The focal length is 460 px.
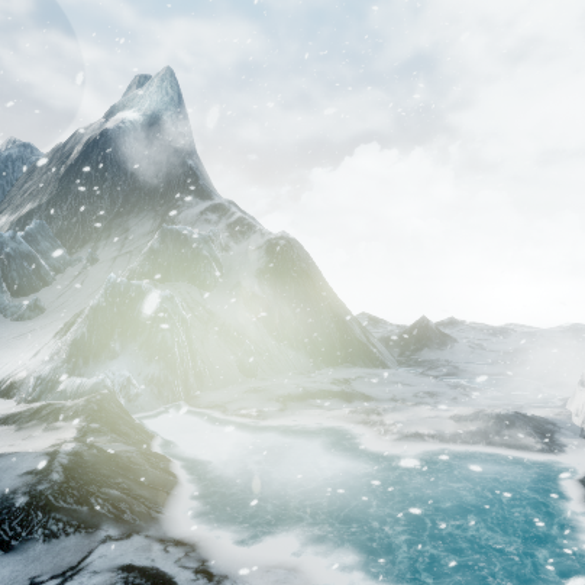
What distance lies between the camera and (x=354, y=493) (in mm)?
11396

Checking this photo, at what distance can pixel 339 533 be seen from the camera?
362 inches

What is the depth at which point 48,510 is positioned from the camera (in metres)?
8.61

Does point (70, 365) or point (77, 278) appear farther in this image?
point (77, 278)

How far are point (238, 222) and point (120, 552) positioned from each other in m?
35.9

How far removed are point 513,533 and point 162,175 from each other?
152 ft

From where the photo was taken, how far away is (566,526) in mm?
9280

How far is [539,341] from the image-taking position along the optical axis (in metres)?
51.3

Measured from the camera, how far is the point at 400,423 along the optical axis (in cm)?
1653

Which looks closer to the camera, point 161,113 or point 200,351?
point 200,351

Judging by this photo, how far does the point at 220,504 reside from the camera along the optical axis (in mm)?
10683

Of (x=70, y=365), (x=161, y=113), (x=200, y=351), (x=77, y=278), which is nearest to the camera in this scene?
(x=70, y=365)

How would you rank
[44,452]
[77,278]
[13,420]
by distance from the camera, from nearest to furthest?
[44,452], [13,420], [77,278]

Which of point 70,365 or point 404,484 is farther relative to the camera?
point 70,365

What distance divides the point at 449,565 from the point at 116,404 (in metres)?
12.5

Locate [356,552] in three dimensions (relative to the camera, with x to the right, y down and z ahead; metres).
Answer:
(1.20, 4.79, 8.40)

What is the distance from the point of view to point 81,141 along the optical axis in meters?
50.2

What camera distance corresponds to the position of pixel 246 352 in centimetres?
2777

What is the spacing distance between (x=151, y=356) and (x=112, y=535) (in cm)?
1515

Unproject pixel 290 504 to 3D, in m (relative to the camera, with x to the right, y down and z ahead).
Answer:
(-0.03, 4.96, 10.76)

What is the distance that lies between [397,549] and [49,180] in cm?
4717

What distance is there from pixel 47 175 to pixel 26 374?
3064cm

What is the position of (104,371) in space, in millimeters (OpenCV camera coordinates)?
(-8253, 3525, 20981)
